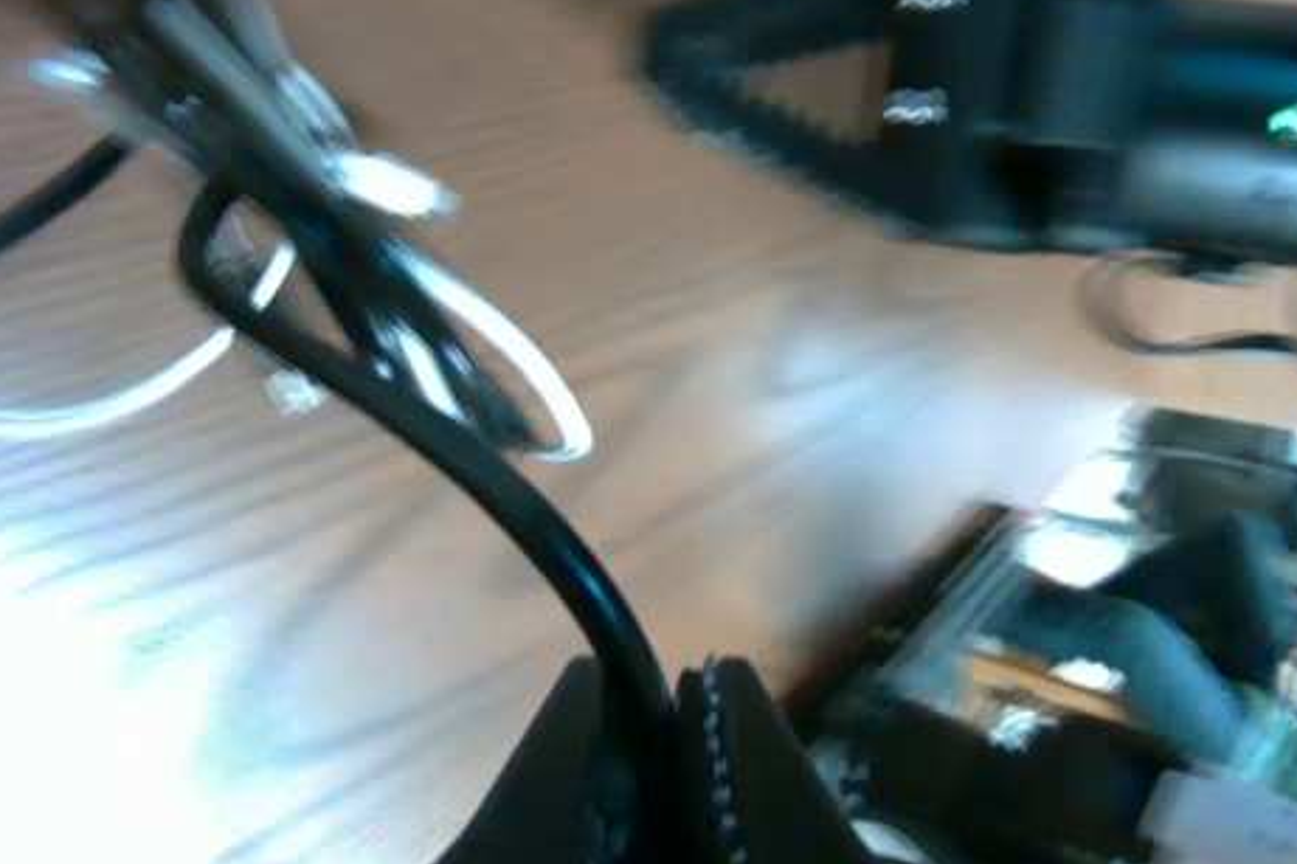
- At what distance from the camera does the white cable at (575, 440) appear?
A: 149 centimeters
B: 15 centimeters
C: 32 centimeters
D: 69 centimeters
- C
